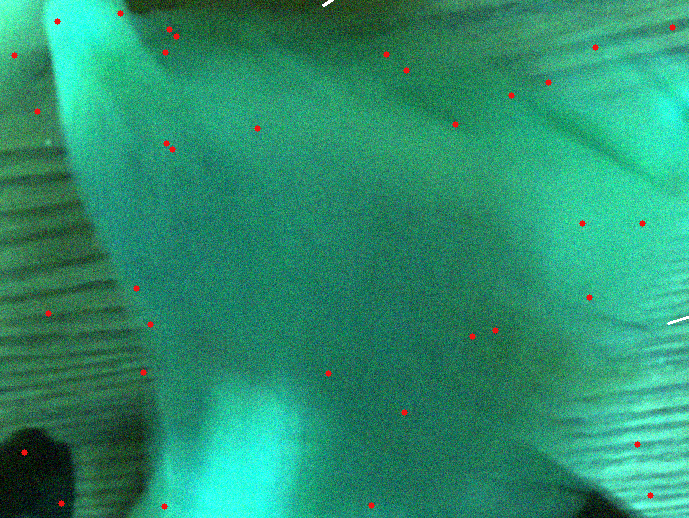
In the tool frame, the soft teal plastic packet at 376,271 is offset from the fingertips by 17 millimetres to the right, 17 millimetres up and 26 millimetres forward.
